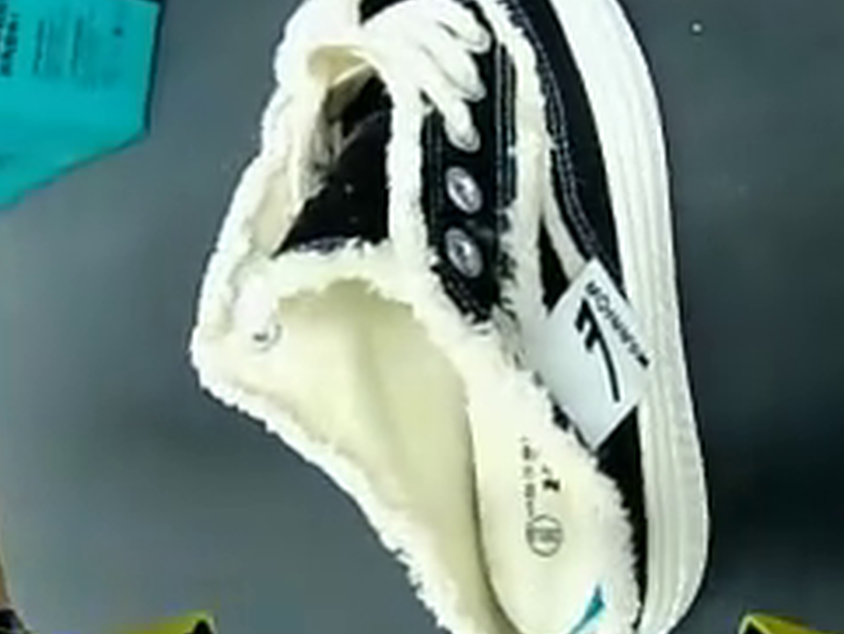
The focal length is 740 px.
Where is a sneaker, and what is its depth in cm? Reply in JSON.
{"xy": [457, 295], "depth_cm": 14.8}
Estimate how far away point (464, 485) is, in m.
0.223
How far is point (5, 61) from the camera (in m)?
0.320
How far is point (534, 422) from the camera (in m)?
0.160
